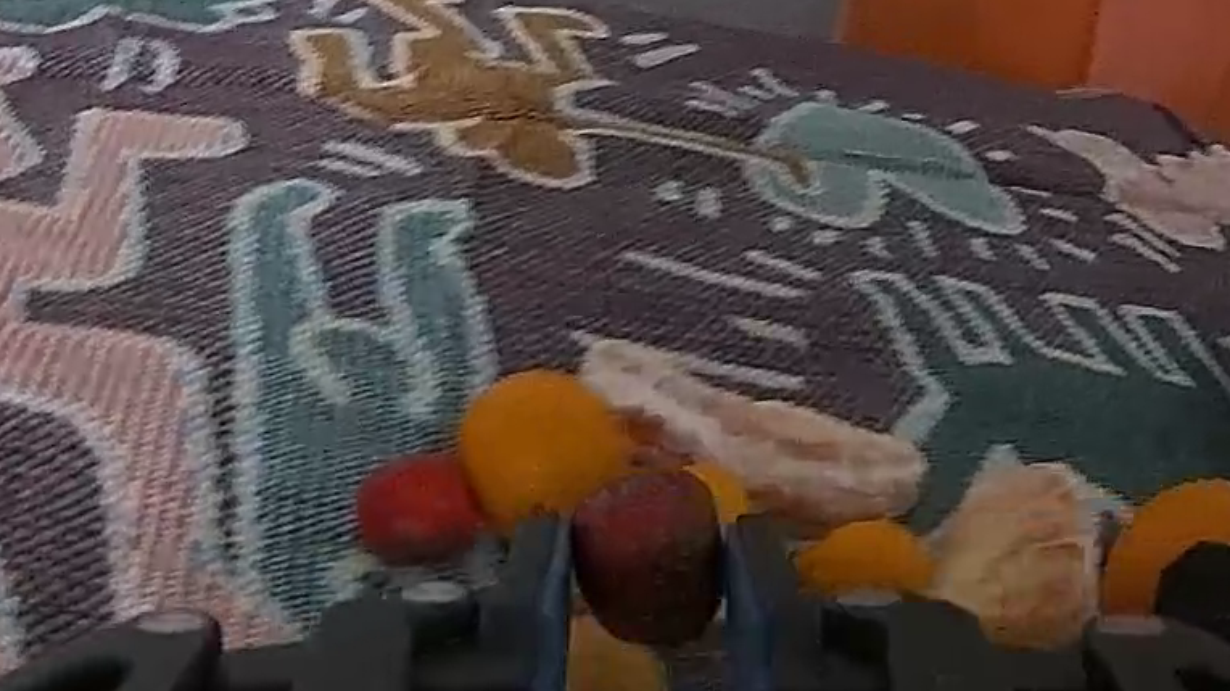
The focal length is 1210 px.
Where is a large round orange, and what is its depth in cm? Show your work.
Position in the image: (540, 443)
Endpoints: (472, 487), (602, 400)
Span in the image = sqrt((602 - 472)^2 + (487 - 400)^2) = 156 px
Physical span ≈ 3.2 cm
Distance from the camera = focal length * physical span / span in the image = 1210 * 3.2 / 156 = 24.8 cm
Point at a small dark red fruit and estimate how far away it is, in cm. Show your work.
Position in the image: (414, 508)
Endpoints: (356, 520), (476, 503)
Span in the image = sqrt((476 - 356)^2 + (520 - 503)^2) = 121 px
Physical span ≈ 2.4 cm
Distance from the camera = focal length * physical span / span in the image = 1210 * 2.4 / 121 = 24.0 cm
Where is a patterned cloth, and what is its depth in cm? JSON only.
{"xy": [57, 305], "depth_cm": 26.7}
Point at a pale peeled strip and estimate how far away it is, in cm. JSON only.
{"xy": [808, 464], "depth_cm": 26.6}
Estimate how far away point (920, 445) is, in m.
0.308
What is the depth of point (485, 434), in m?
0.235
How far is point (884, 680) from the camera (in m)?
0.093
